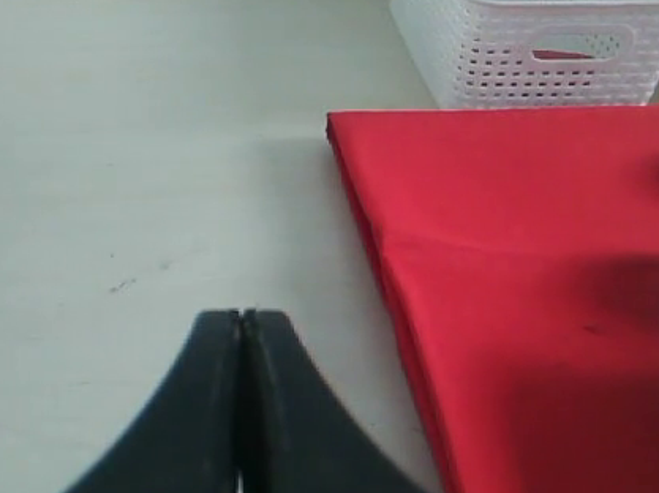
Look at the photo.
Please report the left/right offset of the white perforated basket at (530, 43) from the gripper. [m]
0.169 metres right, roughly.
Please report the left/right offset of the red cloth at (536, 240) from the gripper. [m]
0.146 metres right, roughly.
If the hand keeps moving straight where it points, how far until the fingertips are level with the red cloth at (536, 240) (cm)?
About 25.1 centimetres, forward only.
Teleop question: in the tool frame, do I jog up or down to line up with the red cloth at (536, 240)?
Move the gripper down.
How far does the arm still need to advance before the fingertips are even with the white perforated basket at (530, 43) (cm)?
Something like 35.5 centimetres.
